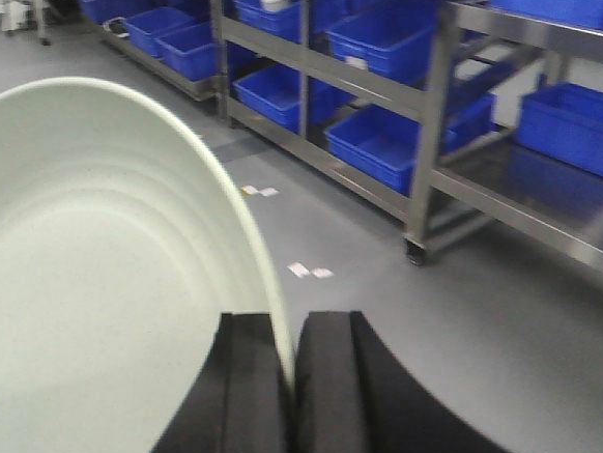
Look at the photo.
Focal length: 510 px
Q1. how far is the spot at (151, 310) from the spot at (592, 3) in real life
(1) 47 inches (2) 29 inches
A1. 1

Q2. Which one is more in the foreground, the spot at (151, 310) or the spot at (345, 352)?
(1) the spot at (151, 310) (2) the spot at (345, 352)
A2. 2

Q3. Could you estimate how far the spot at (491, 235) is from the camera?
(1) 73 inches (2) 147 inches (3) 298 inches (4) 602 inches
A3. 1

